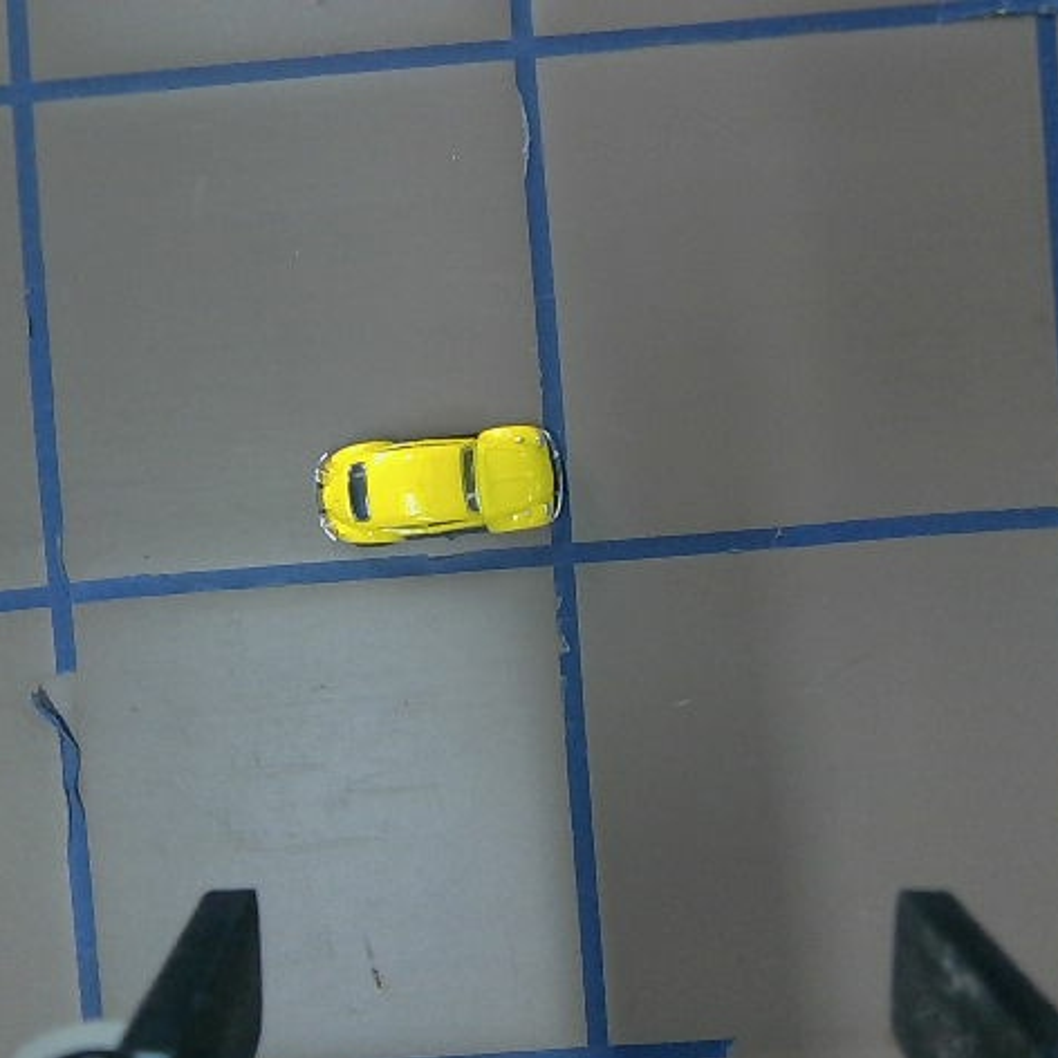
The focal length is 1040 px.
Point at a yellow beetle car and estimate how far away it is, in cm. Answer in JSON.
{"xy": [384, 492], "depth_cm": 45.3}
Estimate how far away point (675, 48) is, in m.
0.48
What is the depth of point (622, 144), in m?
0.49
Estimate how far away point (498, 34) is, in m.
0.49
